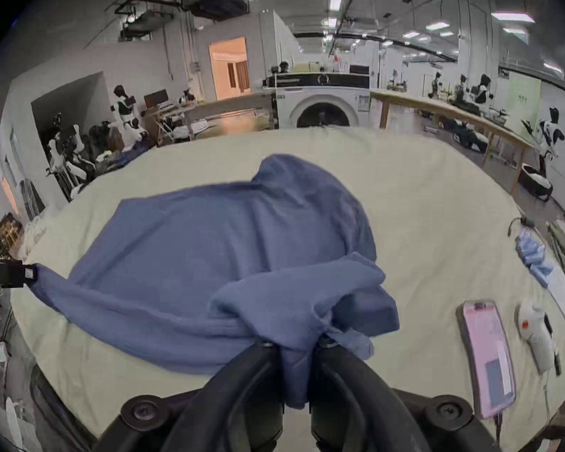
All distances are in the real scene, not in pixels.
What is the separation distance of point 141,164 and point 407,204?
1.081 meters

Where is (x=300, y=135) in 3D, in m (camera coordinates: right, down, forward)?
(0.068, -0.371, 0.771)

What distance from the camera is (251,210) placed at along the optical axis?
37.2cm

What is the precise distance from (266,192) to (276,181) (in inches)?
1.18

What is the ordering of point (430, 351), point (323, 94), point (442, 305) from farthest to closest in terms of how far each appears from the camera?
point (323, 94) > point (442, 305) > point (430, 351)

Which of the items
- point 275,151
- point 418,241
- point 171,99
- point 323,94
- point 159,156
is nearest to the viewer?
point 418,241

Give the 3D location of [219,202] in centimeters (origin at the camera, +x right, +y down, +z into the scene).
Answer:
(-13.2, -5.0, 40.7)

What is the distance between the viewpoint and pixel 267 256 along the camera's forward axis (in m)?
0.287

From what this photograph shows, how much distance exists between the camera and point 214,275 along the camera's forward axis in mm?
278

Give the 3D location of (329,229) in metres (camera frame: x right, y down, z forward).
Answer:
(0.074, 0.004, 0.312)

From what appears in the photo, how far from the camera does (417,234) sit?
0.299 metres

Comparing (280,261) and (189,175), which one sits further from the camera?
(189,175)

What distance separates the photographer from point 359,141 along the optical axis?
0.660 m

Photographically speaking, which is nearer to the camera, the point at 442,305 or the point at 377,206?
the point at 442,305

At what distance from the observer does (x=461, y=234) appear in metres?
0.286

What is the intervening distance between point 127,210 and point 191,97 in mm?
3759

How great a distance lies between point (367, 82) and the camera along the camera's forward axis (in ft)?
3.197

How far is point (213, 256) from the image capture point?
11.93 inches

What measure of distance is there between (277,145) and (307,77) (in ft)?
2.400

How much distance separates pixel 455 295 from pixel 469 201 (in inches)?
12.67

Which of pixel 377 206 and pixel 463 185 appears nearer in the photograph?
pixel 377 206

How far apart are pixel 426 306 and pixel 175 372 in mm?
331

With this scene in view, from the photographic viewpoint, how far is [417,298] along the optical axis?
0.216 meters
